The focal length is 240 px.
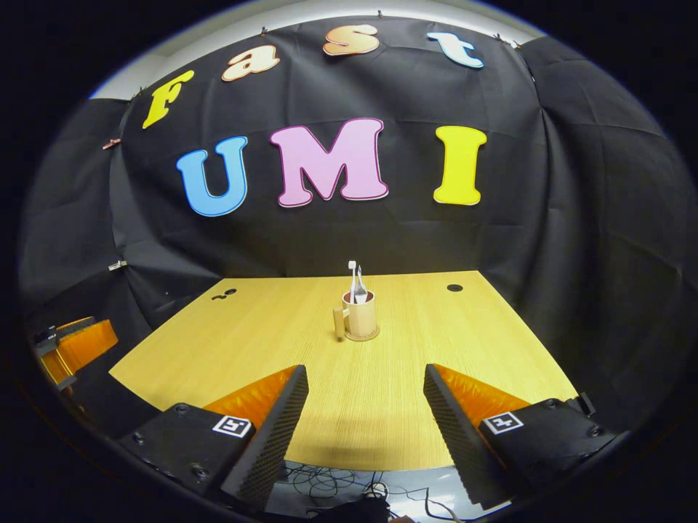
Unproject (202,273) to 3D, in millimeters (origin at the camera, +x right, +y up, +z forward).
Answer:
(-656, -55, 900)

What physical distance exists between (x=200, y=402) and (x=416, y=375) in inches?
17.45

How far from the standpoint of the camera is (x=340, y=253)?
0.83 meters

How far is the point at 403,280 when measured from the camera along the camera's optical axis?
2.671 feet

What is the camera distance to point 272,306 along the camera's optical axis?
2.341 ft

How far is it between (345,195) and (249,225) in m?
0.37

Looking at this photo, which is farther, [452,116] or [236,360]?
[452,116]

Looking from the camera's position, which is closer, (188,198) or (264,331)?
(264,331)

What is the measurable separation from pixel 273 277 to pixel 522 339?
892mm

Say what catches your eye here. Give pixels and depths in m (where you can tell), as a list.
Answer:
- wooden table [259,341]: 0.530 m
- white toothbrush [352,267]
- thin round coaster [372,336]: 0.521 m

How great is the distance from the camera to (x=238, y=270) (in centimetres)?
90.5

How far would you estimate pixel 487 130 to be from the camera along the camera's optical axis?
0.56m

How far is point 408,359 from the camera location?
434 millimetres

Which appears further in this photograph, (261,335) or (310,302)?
(310,302)

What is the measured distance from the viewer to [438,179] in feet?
2.20

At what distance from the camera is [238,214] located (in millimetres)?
769

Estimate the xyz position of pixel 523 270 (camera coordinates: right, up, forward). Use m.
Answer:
(0.674, -0.035, 0.727)

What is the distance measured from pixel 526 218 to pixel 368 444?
3.008ft
